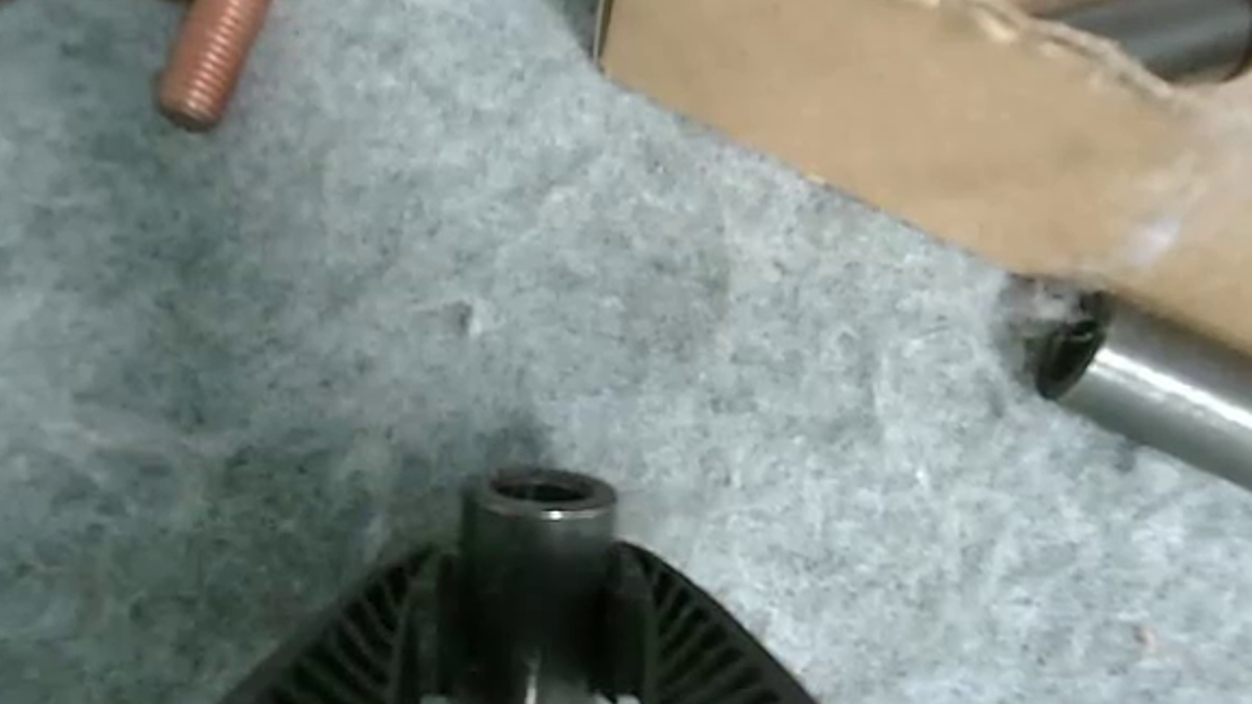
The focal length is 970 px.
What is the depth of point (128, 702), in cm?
12.3
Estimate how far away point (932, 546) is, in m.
0.142
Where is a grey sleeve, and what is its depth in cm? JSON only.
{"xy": [1142, 373], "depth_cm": 14.2}
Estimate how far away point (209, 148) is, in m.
0.145
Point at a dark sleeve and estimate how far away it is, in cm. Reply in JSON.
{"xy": [533, 635], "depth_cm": 11.1}
